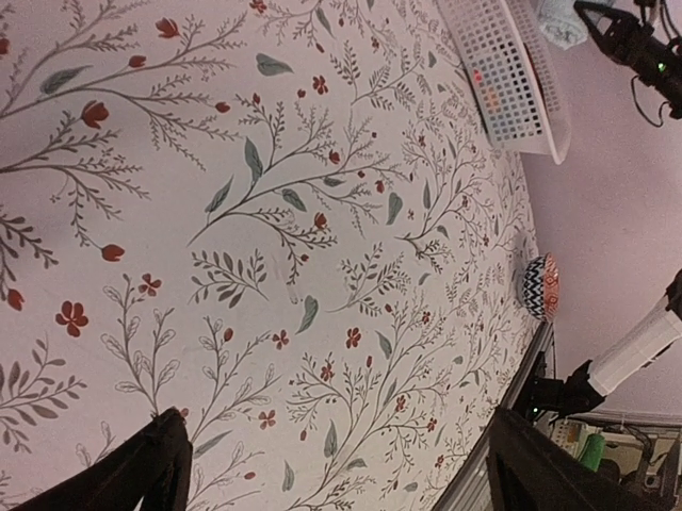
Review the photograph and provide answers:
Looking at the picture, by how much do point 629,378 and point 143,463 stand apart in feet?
3.161

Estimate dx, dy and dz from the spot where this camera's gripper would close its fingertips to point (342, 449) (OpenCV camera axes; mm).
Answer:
(3, 108, 168)

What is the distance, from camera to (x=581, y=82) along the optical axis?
522 mm

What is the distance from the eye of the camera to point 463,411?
1.330 feet

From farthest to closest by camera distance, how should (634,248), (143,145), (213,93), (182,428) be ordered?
(634,248), (213,93), (143,145), (182,428)

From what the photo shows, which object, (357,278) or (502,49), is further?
(502,49)

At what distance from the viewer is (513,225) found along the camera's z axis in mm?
556

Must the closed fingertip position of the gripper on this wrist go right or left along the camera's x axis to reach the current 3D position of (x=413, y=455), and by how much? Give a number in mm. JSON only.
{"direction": "right", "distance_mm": 78}

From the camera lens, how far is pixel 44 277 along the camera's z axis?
13.4cm

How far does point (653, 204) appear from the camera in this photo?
50.3 centimetres

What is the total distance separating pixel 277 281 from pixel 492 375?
392mm

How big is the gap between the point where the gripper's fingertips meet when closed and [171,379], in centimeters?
12.5

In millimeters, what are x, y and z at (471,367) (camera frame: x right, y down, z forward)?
(168, 148, 420)

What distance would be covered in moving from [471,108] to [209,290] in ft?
1.453

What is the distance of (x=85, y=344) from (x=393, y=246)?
0.250 meters

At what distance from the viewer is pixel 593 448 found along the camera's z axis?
75.0cm

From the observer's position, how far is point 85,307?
0.488 ft

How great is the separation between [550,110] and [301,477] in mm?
667

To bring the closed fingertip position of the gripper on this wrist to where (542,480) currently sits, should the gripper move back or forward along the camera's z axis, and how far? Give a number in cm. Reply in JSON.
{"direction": "back", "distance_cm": 3.3}

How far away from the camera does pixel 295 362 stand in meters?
0.237

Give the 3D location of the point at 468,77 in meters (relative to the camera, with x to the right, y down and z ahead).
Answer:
(0.195, -0.258, 0.478)

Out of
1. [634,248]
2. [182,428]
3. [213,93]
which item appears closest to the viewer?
[182,428]

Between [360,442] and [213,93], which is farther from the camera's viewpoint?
[360,442]

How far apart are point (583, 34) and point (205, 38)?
465 mm

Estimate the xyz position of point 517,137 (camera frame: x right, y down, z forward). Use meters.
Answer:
(0.254, -0.159, 0.456)

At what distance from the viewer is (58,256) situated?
0.140m
